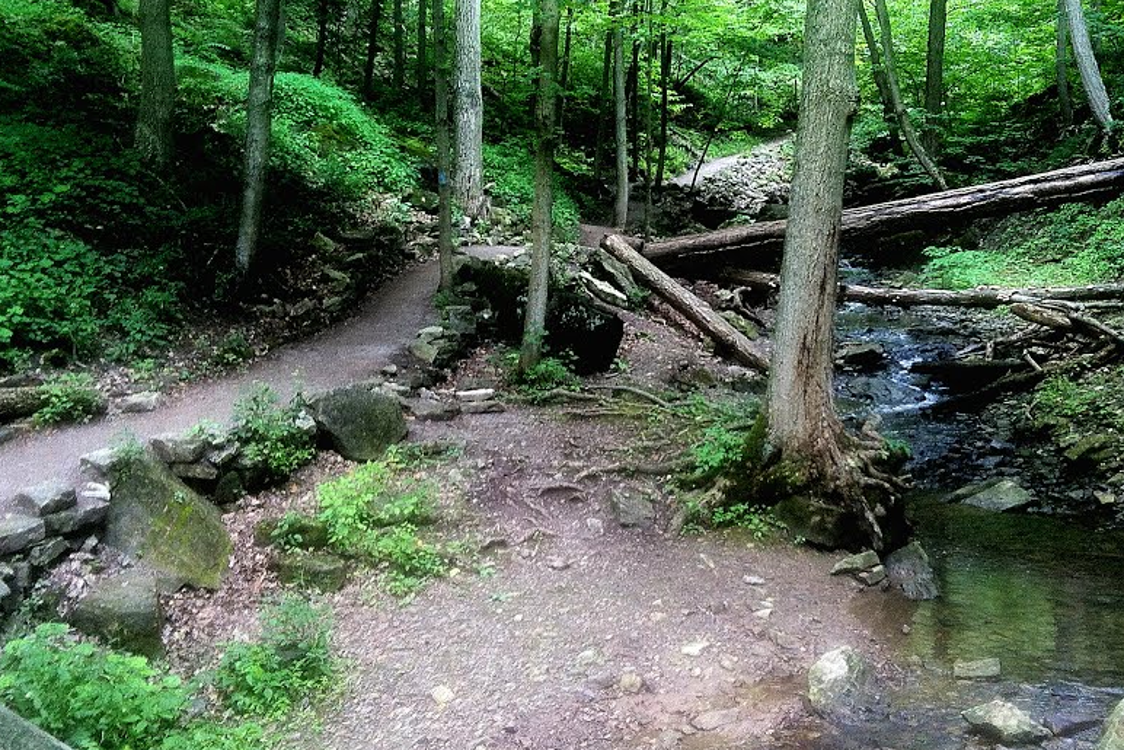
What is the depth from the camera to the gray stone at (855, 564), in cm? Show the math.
Edges: (829, 572), (879, 557)
Real size parallel to the image plane ≈ 41.7 cm
Size in the image = √((879 − 829)² + (572 − 557)²) = 52 px
Focal length ≈ 800 px
Depth = focal length × real size ÷ size in the image = 800 × 41.7 ÷ 52 = 641.5 cm
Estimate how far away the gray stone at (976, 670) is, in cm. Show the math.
Edges: (952, 671), (1001, 667)
Real size parallel to the image plane ≈ 31.3 cm
Size in the image = √((1001 − 952)² + (671 − 667)²) = 49 px
Depth = focal length × real size ÷ size in the image = 800 × 31.3 ÷ 49 = 511.0 cm
